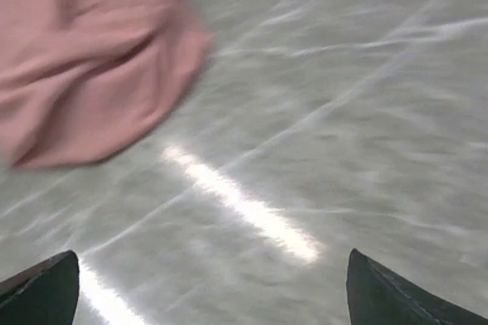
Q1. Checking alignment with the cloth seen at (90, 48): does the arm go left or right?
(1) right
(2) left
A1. (2)

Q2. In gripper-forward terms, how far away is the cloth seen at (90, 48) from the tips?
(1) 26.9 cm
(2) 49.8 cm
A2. (1)

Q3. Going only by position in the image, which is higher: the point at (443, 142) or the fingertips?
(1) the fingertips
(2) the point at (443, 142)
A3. (2)

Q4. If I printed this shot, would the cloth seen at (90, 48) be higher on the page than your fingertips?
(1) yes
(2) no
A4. (1)

